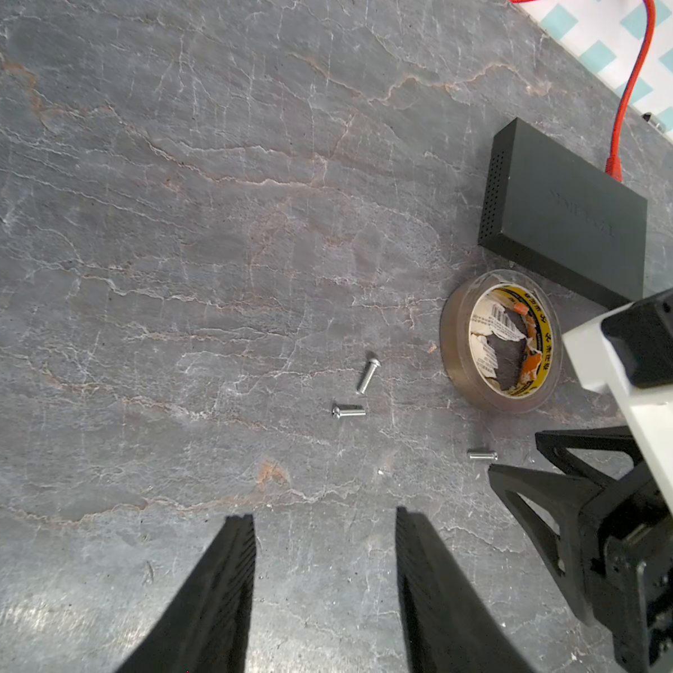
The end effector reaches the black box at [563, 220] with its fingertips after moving eight inches to the right, one inch up and ten inches forward.
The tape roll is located nine inches from the end effector's fingertips.
